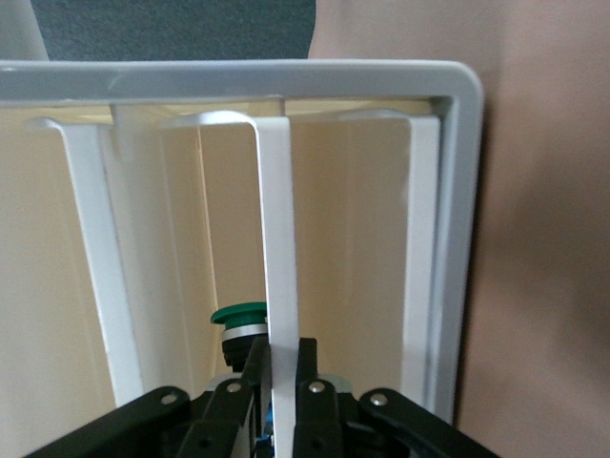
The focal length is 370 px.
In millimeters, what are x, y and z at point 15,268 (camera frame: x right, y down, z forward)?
(-156, 19, 195)

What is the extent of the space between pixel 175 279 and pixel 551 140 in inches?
8.41

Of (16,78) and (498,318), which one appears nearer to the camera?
(16,78)

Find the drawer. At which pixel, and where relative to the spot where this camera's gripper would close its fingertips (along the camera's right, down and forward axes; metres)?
(276, 259), offset (-0.002, -0.052, -0.023)

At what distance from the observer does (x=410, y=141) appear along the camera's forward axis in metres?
0.159

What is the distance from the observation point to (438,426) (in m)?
0.098

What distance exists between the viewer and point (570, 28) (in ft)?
0.381

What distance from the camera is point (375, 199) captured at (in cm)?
23.7

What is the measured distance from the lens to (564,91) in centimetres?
11.9

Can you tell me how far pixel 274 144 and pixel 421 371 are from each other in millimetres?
134

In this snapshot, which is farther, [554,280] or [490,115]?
[490,115]

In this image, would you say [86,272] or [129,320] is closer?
[129,320]

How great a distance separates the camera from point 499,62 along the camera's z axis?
0.486ft

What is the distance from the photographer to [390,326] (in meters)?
0.212

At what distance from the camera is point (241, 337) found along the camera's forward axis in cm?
20.1

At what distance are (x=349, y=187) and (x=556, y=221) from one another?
0.590ft

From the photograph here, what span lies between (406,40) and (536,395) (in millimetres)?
204

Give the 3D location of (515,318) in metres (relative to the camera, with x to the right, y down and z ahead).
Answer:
(0.083, 0.034, 0.147)
